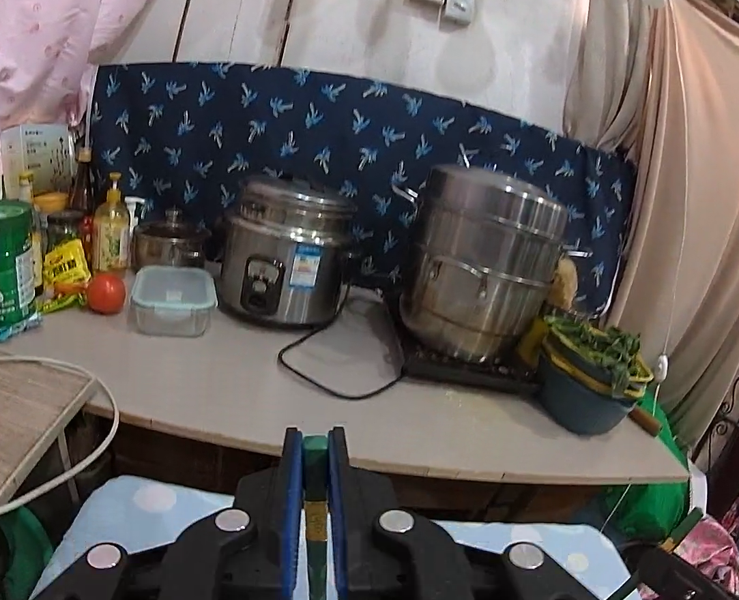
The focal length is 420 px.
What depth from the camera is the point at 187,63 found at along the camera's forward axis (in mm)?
818

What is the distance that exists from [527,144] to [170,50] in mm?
959

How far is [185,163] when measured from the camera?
0.928 metres

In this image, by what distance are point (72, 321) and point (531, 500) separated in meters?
0.925

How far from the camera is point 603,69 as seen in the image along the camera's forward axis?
3.013 ft

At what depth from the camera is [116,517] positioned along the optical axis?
337 millimetres

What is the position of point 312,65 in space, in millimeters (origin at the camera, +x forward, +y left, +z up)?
(954, 127, 608)

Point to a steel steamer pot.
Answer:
(486,268)

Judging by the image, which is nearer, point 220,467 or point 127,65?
point 220,467

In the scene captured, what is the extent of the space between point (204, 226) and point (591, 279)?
3.291ft

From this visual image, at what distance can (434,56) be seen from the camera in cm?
97.7

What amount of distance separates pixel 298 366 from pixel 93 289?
1.305 feet

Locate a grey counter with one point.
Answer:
(452, 425)

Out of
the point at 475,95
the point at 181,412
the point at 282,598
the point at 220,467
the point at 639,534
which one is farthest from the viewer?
the point at 475,95

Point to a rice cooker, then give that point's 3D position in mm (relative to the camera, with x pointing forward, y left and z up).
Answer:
[281, 262], at (708, 150, 66)

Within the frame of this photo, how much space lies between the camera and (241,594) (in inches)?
2.28

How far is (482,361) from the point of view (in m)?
0.739

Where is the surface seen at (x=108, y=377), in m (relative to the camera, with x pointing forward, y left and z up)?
(0.495, 0.361, -0.105)

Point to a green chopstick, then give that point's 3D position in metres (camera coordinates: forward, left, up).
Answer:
(315, 521), at (0.113, 0.015, -0.067)

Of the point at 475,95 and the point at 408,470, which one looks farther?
the point at 475,95

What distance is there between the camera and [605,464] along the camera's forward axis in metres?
0.600

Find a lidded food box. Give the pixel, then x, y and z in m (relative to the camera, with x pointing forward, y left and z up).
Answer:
[172,299], at (0.628, 0.318, 0.004)
